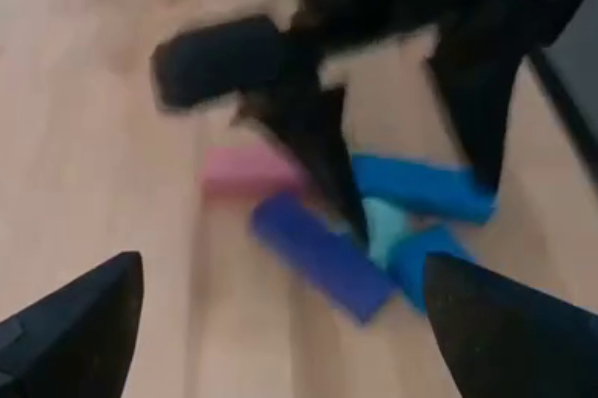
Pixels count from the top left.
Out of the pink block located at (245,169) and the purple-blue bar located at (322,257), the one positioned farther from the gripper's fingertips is the pink block.
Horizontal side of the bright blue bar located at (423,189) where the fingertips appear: left
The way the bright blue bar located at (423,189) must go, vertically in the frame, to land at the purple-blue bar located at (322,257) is down.
